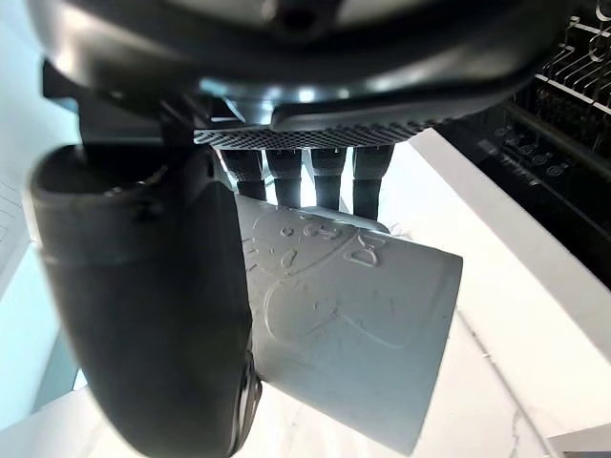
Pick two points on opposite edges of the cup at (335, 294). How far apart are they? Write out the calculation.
True size ≈ 5.8 cm
Edges: (300, 400), (358, 226)
Size in the image = sqrt((358 - 300)^2 + (400 - 226)^2) = 183 px
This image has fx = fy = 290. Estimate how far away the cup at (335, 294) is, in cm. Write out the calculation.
Depth = focal length * true size / size in the image = 290 * 5.8 / 183 = 9.2 cm
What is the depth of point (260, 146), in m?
0.079
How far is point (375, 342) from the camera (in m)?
0.080
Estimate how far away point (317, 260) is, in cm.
9.6
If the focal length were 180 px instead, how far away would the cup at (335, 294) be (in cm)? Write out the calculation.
Depth = focal length * true size / size in the image = 180 * 5.8 / 183 = 5.7 cm
